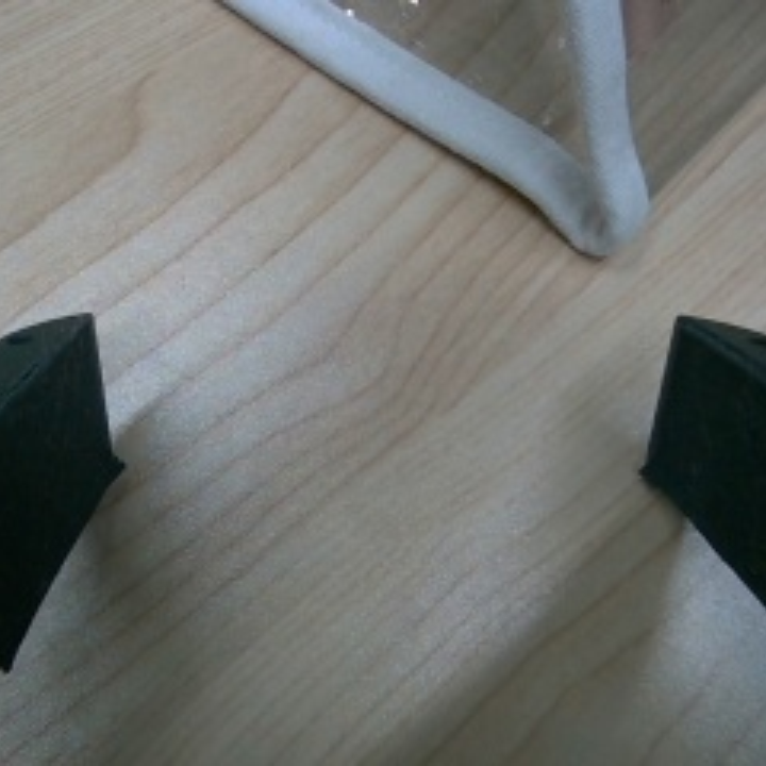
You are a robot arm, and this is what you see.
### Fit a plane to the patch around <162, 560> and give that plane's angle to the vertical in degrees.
90 degrees

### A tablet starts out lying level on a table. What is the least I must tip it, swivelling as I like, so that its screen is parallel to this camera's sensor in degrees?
24 degrees

